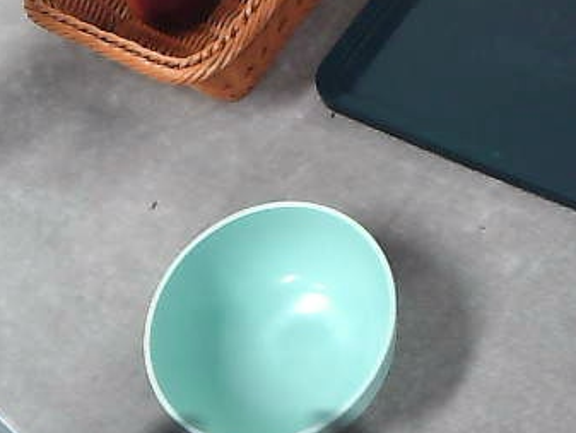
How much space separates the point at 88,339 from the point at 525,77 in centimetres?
28.1

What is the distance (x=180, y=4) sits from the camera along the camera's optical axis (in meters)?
0.49

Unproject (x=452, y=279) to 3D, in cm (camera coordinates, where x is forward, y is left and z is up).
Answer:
(38.1, -8.0, -3.1)

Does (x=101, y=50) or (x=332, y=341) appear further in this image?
(x=101, y=50)

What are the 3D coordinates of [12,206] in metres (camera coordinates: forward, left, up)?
(0.512, 0.185, 0.007)

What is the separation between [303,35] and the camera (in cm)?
50.0

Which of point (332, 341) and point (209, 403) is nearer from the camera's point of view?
point (209, 403)

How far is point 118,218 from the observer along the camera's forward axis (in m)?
0.47

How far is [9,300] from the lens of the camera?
470 mm

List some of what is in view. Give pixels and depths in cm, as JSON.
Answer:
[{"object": "teal bowl", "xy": [270, 326], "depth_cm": 38.9}]

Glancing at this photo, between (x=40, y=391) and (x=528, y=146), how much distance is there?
29.6 cm

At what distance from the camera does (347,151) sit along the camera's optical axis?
0.44 metres

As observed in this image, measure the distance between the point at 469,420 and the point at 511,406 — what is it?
19 mm

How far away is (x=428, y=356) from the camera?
36.5 centimetres

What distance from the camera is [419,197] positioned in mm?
411

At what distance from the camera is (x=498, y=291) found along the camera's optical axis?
37.0cm

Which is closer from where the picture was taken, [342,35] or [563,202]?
[563,202]

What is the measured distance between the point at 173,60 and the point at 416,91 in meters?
0.14
